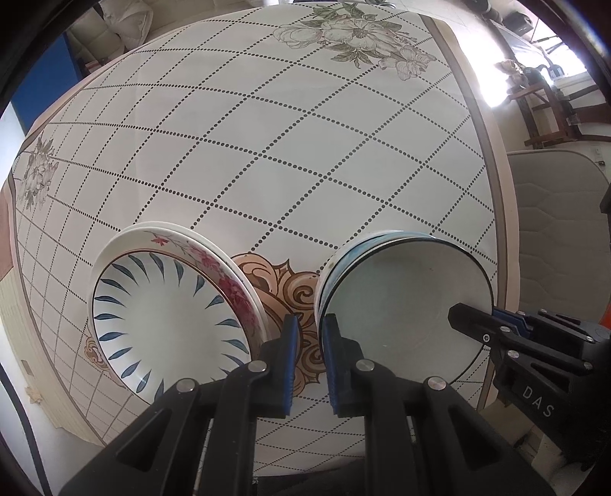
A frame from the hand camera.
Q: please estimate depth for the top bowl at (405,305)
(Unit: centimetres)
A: Approximately 15.7 centimetres.
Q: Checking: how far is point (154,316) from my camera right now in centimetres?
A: Approximately 19.1 centimetres.
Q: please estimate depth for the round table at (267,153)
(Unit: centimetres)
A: Approximately 19.6 centimetres.
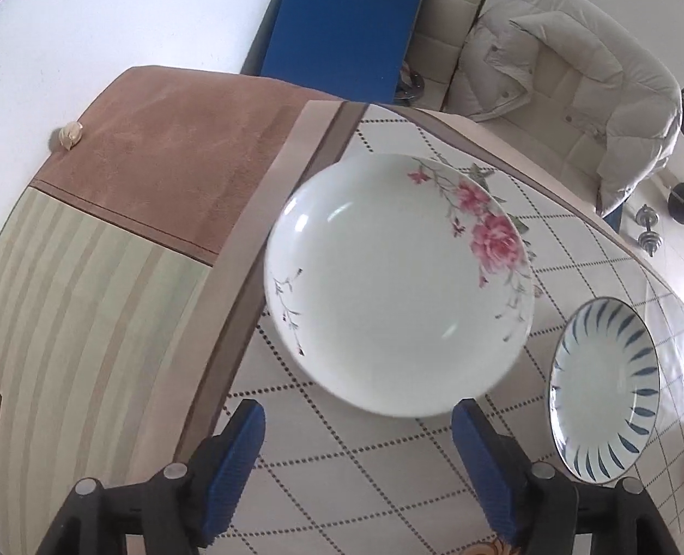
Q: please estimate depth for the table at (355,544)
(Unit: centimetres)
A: Approximately 20.1 centimetres.
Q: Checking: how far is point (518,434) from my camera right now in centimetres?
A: Approximately 23.6 centimetres.
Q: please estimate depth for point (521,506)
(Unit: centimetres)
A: Approximately 5.6 centimetres.
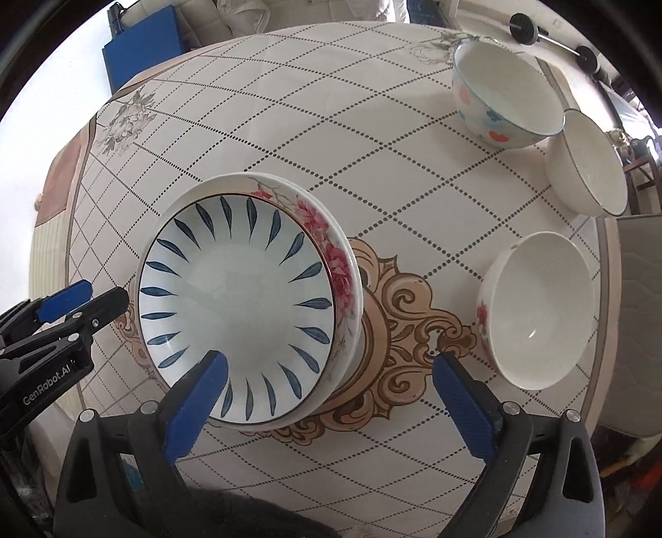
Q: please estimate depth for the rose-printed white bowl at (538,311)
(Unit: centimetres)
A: Approximately 17.9 centimetres.
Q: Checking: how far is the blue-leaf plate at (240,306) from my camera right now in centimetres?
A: Approximately 19.8 centimetres.
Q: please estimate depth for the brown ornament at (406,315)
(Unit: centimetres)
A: Approximately 19.9 centimetres.
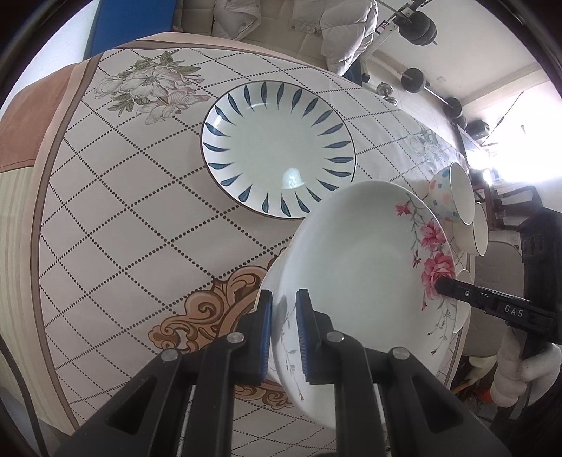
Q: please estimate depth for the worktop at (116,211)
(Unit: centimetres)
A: Approximately 18.3 centimetres.
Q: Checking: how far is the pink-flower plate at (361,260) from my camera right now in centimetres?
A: Approximately 17.0 centimetres.
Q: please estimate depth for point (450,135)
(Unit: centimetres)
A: Approximately 169.1 centimetres.
